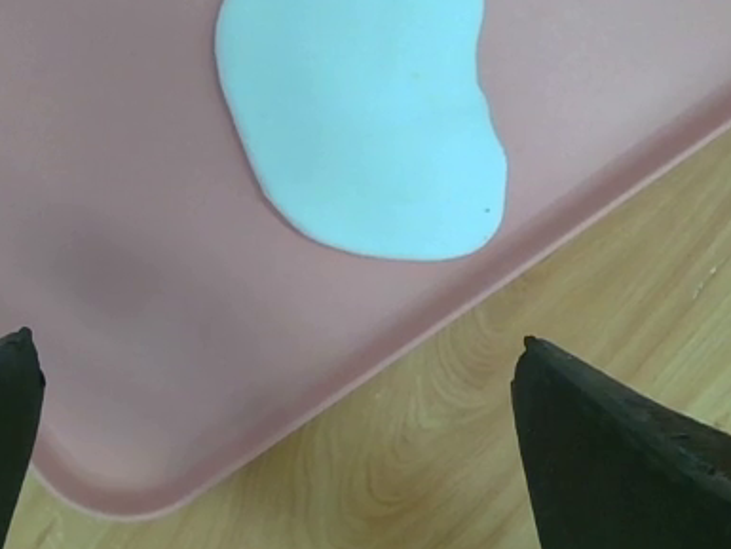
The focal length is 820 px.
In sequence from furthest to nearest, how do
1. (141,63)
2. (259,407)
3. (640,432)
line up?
1. (259,407)
2. (141,63)
3. (640,432)

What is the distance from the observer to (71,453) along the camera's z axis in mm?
269

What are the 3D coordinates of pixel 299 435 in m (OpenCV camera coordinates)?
(-0.023, 0.055, 0.281)

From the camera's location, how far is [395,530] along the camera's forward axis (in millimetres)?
292

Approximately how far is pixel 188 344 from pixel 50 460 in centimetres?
6.2

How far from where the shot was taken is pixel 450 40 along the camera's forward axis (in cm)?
25.8

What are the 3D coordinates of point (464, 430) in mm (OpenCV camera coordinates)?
(33, 53, 289)

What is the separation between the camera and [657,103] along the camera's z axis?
10.77 inches

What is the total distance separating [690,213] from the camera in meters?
0.285

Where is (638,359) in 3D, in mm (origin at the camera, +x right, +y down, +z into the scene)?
(93, 29, 292)

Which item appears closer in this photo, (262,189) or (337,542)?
(262,189)

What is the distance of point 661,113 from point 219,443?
0.181 metres

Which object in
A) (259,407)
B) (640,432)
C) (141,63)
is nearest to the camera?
(640,432)

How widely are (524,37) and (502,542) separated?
17.3 centimetres

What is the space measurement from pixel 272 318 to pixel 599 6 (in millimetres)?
144

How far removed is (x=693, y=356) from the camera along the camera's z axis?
0.967 ft

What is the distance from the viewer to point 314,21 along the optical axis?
25.0 centimetres

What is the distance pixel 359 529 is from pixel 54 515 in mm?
106

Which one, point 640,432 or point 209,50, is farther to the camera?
point 209,50

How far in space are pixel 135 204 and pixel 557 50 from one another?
0.143 meters

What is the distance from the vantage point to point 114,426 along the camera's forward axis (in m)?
0.269

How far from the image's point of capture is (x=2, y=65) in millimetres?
242
